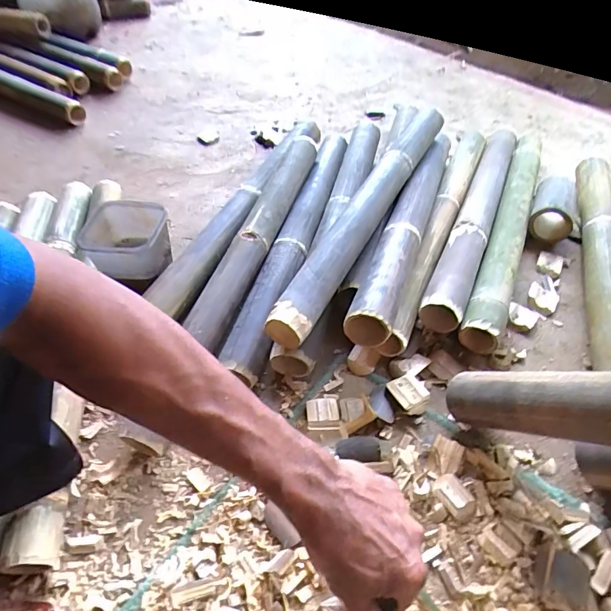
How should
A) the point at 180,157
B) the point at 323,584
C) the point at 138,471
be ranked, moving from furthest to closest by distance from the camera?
the point at 180,157 > the point at 138,471 > the point at 323,584

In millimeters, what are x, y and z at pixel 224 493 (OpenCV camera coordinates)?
(-98, 229, 515)

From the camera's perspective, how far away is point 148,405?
28.6cm

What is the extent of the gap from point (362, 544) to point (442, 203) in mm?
634

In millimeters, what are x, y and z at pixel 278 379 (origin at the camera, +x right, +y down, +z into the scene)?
(-40, 109, 622)

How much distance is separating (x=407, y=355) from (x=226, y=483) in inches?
12.35

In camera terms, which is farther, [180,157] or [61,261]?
[180,157]

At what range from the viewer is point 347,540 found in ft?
0.998

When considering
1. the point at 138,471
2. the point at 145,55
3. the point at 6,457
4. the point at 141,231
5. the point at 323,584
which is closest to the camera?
the point at 6,457

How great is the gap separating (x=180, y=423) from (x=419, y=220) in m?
0.553

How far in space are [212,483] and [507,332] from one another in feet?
1.579

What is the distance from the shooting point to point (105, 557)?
47.7 cm

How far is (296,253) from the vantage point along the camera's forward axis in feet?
2.318

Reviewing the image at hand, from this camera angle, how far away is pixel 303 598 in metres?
0.448

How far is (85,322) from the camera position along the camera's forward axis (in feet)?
0.856

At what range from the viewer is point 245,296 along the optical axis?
650 mm

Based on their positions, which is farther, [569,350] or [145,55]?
[145,55]

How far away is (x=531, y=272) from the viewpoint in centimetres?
75.5

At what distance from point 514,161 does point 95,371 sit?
2.999ft

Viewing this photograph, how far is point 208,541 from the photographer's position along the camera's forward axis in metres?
0.479

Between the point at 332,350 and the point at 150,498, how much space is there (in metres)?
0.313

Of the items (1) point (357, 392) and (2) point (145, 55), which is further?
(2) point (145, 55)

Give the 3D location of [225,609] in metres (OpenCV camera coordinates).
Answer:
(-0.082, 0.313, 0.437)
